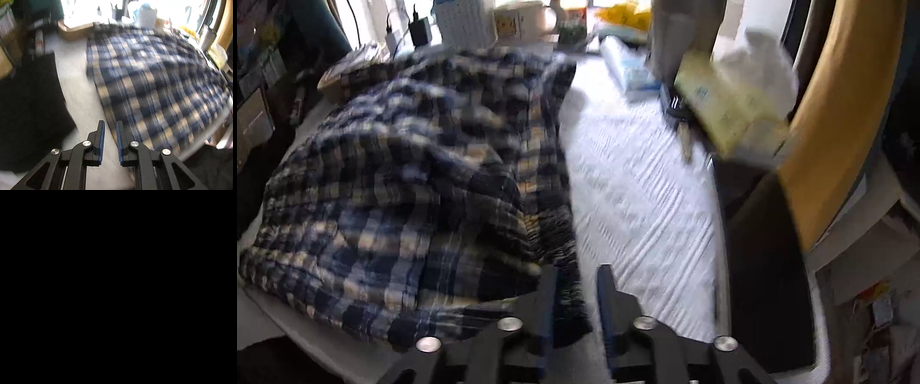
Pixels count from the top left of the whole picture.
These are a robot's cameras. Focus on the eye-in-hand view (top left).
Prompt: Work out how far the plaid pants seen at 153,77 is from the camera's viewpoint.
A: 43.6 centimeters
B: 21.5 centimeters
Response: B: 21.5 centimeters

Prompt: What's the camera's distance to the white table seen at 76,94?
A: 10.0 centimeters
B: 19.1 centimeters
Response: B: 19.1 centimeters

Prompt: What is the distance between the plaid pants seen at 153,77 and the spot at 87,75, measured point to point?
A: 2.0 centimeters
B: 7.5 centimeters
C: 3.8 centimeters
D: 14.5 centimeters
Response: D: 14.5 centimeters

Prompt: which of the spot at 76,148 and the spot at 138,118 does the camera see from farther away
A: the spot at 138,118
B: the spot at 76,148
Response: A: the spot at 138,118

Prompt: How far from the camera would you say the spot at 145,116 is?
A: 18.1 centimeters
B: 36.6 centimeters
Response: A: 18.1 centimeters

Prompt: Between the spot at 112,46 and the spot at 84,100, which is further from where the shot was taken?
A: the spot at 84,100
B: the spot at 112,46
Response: B: the spot at 112,46

